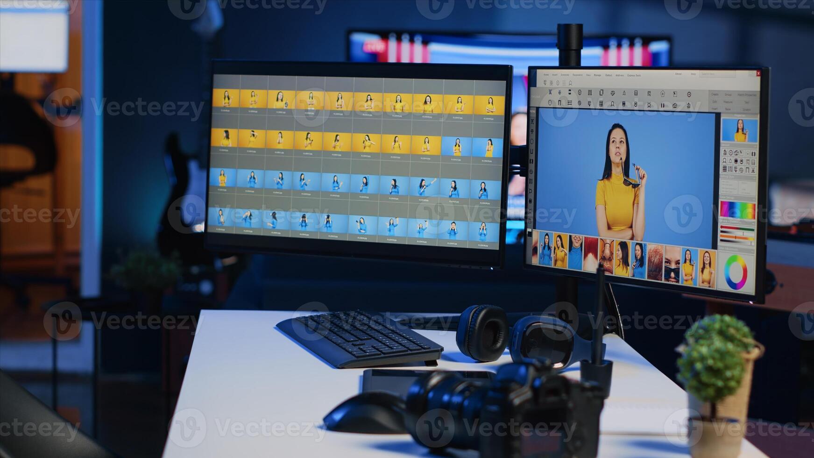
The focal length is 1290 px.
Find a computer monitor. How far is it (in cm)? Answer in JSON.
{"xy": [504, 53], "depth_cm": 468.9}
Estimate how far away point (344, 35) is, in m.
4.627
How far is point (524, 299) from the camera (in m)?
2.378
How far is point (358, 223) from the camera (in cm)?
217.0
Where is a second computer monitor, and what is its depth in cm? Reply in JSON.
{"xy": [360, 159], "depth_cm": 215.9}
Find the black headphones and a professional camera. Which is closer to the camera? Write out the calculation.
Black headphones: pixel (520, 338), depth ≈ 190.0 cm
Professional camera: pixel (506, 412), depth ≈ 143.9 cm
Depths: 143.9 < 190.0
Closer to the camera: professional camera
